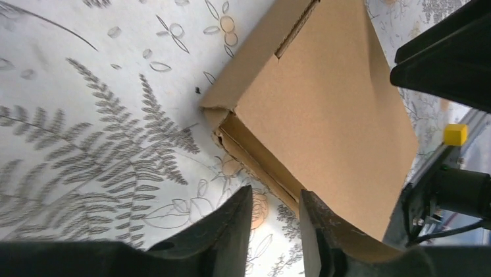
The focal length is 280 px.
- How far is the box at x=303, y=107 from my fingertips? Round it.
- approx. 6 centimetres
